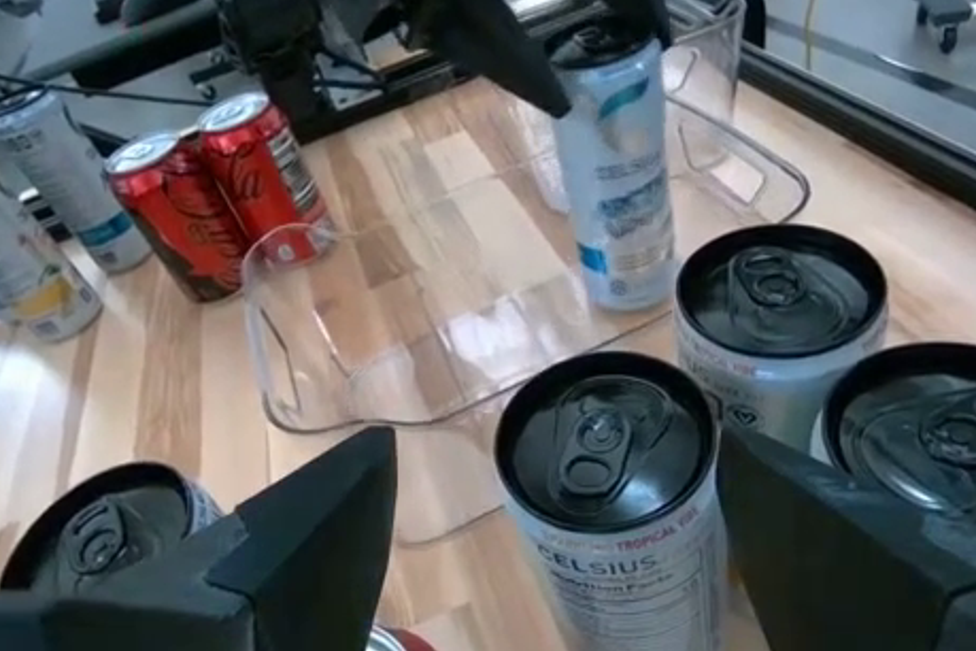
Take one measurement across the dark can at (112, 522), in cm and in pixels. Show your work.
Actual size ≈ 5.6 cm
Opposite edges: (0, 577), (193, 483)
Size in the image = √((193 − 0)² + (577 − 483)²) = 215 px
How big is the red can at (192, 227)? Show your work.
Actual size ≈ 12.7 cm
Opposite edges: (133, 141), (236, 290)
Size in the image = √((236 − 133)² + (290 − 141)²) = 181 px
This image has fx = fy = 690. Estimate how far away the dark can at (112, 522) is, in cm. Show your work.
Depth = focal length × actual size ÷ size in the image = 690 × 5.6 ÷ 215 = 18.0 cm
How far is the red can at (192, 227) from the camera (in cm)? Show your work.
Depth = focal length × actual size ÷ size in the image = 690 × 12.7 ÷ 181 = 48.4 cm
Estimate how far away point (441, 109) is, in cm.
71.3
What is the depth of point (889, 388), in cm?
16.2
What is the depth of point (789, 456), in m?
0.093
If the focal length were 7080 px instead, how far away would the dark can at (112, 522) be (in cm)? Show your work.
Depth = focal length × actual size ÷ size in the image = 7080 × 5.6 ÷ 215 = 184.4 cm
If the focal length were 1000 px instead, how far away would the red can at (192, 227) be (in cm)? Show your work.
Depth = focal length × actual size ÷ size in the image = 1000 × 12.7 ÷ 181 = 70.2 cm
